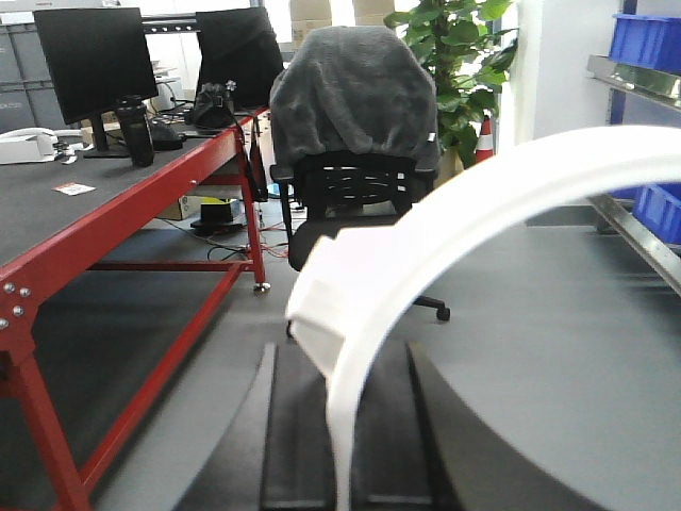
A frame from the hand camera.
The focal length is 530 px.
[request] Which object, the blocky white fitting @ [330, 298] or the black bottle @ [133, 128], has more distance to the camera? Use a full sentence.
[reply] Measured from the camera, the farther of the blocky white fitting @ [330, 298] and the black bottle @ [133, 128] is the black bottle.
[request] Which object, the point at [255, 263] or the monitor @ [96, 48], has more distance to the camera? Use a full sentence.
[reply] Measured from the camera, the farther of the point at [255, 263] and the monitor @ [96, 48] is the point at [255, 263].
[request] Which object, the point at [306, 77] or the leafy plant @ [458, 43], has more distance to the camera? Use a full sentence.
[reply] Measured from the camera, the farther of the point at [306, 77] and the leafy plant @ [458, 43] is the leafy plant @ [458, 43].
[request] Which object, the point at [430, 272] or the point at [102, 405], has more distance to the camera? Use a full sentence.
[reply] Measured from the camera, the farther of the point at [430, 272] and the point at [102, 405] is the point at [102, 405].
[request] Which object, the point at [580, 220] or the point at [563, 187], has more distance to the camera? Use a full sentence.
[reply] Measured from the camera, the farther of the point at [580, 220] and the point at [563, 187] is the point at [580, 220].
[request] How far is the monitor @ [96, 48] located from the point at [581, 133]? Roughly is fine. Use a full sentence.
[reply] A straight line from the monitor @ [96, 48] to the point at [581, 133] would be 1.8 m long.
